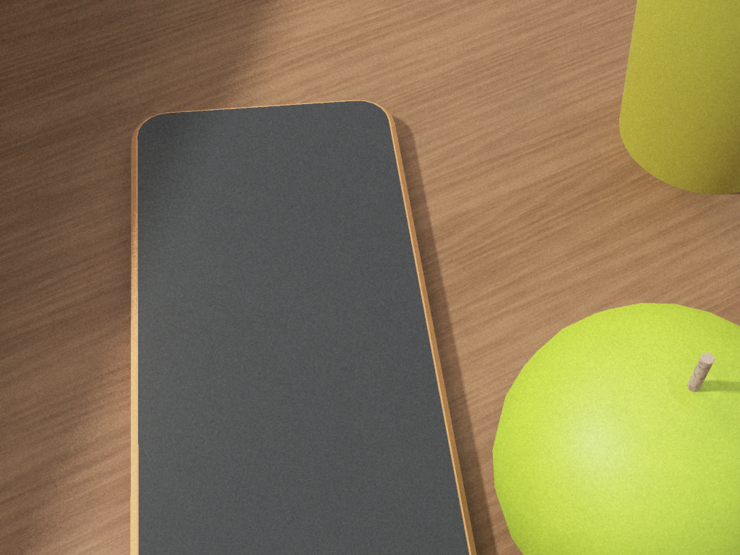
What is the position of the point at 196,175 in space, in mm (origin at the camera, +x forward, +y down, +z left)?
(320, -29, 49)

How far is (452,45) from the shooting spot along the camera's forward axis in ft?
1.208

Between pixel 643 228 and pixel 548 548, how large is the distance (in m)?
0.128

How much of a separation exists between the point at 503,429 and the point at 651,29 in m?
0.126

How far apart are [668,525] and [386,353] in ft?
0.313

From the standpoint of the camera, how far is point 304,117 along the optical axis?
1.100 ft

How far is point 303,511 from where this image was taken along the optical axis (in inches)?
10.23

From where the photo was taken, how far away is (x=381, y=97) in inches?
13.89

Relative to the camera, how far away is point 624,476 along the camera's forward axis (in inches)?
8.36

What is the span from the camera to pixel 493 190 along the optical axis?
1.087 feet

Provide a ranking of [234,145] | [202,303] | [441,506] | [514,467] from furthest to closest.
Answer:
[234,145], [202,303], [441,506], [514,467]

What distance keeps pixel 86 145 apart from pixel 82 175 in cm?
1.2

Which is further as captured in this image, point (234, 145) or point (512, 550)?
point (234, 145)

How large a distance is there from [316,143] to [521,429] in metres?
0.130

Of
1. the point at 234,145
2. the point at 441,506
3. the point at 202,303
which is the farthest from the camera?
the point at 234,145

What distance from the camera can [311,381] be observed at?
11.05 inches

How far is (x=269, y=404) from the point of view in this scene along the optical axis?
276 millimetres

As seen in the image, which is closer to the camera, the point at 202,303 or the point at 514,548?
the point at 514,548

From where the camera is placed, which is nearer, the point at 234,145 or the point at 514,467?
the point at 514,467

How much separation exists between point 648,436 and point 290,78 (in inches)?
7.40

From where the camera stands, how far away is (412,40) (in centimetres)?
36.9

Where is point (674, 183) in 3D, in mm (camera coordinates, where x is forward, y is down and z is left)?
(333, -28, -90)

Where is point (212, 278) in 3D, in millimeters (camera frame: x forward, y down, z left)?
(299, 0, 42)
